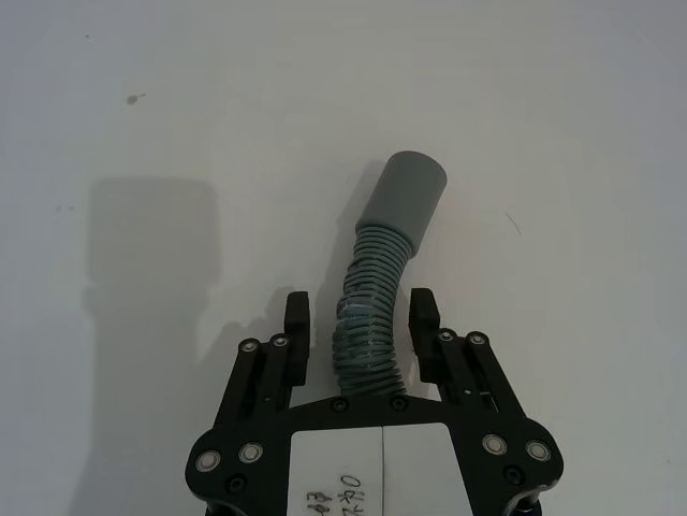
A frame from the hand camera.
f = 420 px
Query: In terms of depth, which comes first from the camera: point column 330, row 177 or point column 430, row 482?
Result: point column 430, row 482
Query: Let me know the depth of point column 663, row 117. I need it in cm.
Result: around 21.8 centimeters
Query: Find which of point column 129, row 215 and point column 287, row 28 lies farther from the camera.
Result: point column 287, row 28
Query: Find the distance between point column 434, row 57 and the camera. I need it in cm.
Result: around 21.1 centimeters
